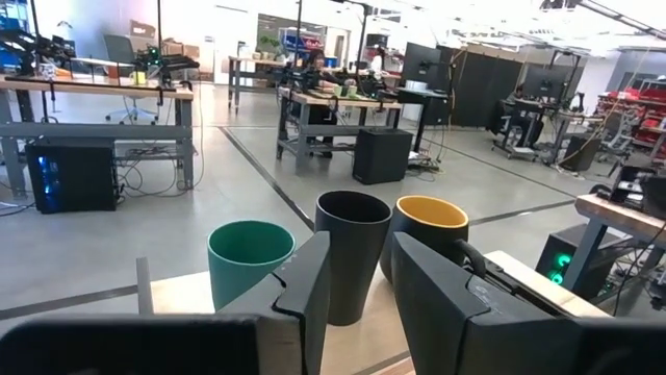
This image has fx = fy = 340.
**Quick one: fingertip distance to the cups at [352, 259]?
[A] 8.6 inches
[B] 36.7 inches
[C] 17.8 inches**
[A]

